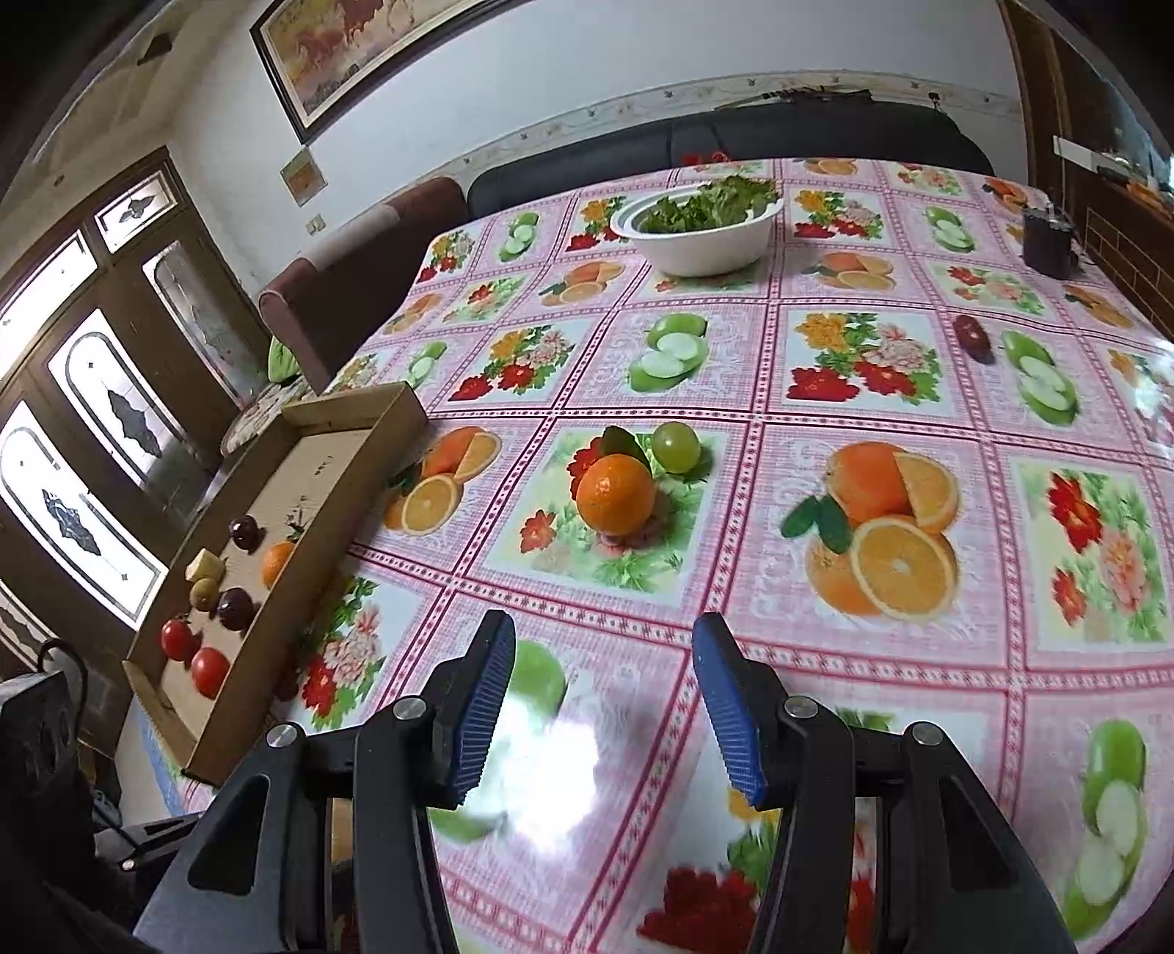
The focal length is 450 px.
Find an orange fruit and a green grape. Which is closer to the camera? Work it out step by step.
Orange fruit: pixel (617, 492), depth ≈ 17.8 cm
Green grape: pixel (674, 442), depth ≈ 20.1 cm
Comparison: 17.8 < 20.1
Answer: orange fruit
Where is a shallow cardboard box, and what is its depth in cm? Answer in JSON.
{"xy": [320, 465], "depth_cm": 32.9}
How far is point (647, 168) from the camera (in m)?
1.132
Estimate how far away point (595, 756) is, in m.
0.138
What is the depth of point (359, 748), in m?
0.063
